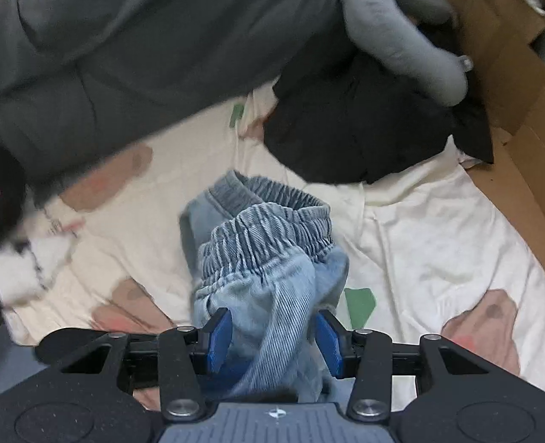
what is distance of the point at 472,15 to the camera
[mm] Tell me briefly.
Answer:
About 387 millimeters.
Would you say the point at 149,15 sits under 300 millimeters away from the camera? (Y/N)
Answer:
N.
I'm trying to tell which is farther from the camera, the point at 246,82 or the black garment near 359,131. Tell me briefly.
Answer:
The point at 246,82, by depth.
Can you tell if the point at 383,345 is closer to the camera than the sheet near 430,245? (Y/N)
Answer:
Y.
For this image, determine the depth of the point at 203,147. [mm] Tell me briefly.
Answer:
476 millimeters, roughly.
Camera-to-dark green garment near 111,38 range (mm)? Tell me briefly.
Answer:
Approximately 369 millimeters.
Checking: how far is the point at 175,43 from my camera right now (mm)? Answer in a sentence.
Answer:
I'd say 406 millimeters.
